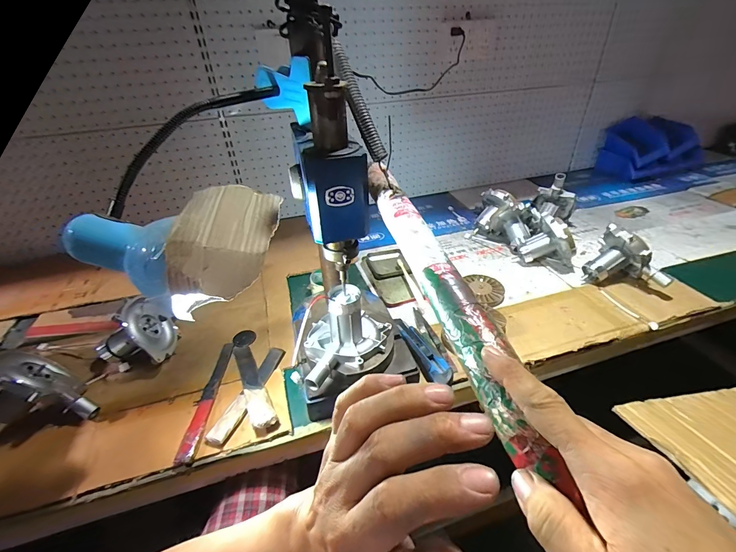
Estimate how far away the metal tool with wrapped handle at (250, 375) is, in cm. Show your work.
Endpoints: (240, 332), (266, 430)
Physical size: about 18.6 cm
Size in the image = sqrt((266 - 240)^2 + (430 - 332)^2) = 101 px
Focal length: about 340 px
Distance from the camera = focal length * physical size / size in the image = 340 * 18.6 / 101 = 62.6 cm
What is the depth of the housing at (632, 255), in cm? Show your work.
Endpoints: (582, 278), (671, 278)
Physical size: about 19.7 cm
Size in the image = 671 - 582 = 89 px
Distance from the camera = focal length * physical size / size in the image = 340 * 19.7 / 89 = 75.3 cm
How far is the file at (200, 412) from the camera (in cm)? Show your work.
Endpoints: (231, 343), (181, 464)
Physical size: about 22.9 cm
Size in the image = sqrt((231 - 181)^2 + (464 - 343)^2) = 131 px
Distance from the camera = focal length * physical size / size in the image = 340 * 22.9 / 131 = 59.4 cm
